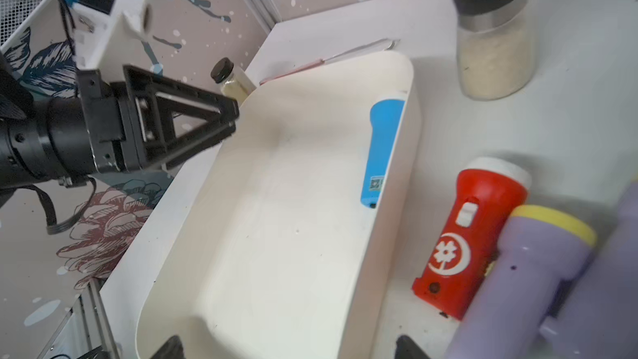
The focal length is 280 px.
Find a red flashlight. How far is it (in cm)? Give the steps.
Pixel: (467, 239)
Opposite edges: (429, 304), (502, 168)
Span in pixels = sqrt((502 - 429)**2 + (304 - 168)**2) = 154 px
Physical span ~ 10.9 cm
Distance from the camera = focal length * physical span / span in pixels = 280 * 10.9 / 154 = 19.8 cm
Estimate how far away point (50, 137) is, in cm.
19.4
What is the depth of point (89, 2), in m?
0.20
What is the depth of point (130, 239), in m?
0.65
